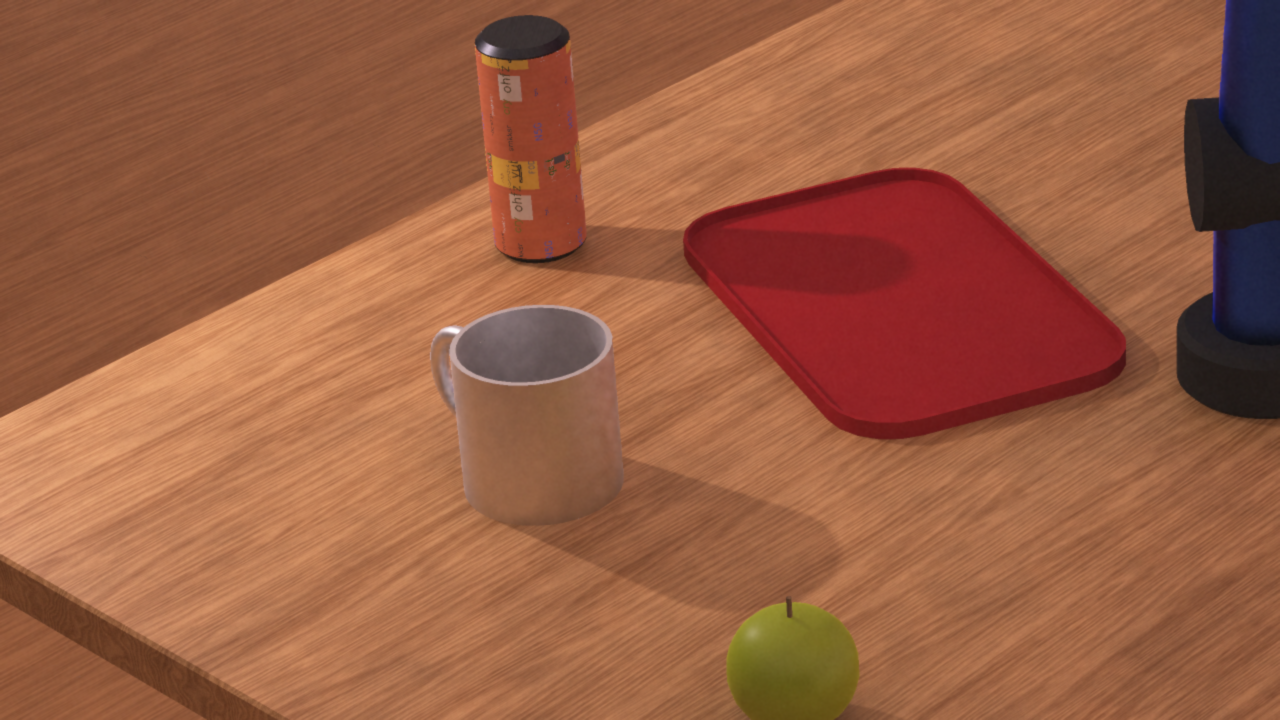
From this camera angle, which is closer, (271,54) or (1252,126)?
(1252,126)

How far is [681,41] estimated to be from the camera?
442.2 centimetres

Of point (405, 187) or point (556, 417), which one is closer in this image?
point (556, 417)

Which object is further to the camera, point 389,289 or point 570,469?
point 389,289

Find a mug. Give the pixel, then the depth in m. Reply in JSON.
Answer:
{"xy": [533, 412], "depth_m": 1.825}

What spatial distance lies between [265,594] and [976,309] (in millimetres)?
440

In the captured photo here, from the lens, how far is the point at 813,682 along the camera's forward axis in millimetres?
1655

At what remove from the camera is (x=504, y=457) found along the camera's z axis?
6.041ft

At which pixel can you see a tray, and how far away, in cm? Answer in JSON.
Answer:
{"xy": [902, 303], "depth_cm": 202.5}

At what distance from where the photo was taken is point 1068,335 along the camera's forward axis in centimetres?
198.2

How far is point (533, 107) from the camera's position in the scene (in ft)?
6.722

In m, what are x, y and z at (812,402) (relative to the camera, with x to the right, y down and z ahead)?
(0.091, 0.022, 1.944)

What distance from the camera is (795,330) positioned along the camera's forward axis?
2.007 m

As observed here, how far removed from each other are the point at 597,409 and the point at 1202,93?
1.850 feet

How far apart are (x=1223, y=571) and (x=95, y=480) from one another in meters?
0.585

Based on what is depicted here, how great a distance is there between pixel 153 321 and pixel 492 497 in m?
2.092

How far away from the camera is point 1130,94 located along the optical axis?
2.239 m

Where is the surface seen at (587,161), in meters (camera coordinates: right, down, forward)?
(-0.031, -0.119, 2.210)

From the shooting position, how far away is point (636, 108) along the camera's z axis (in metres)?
2.269
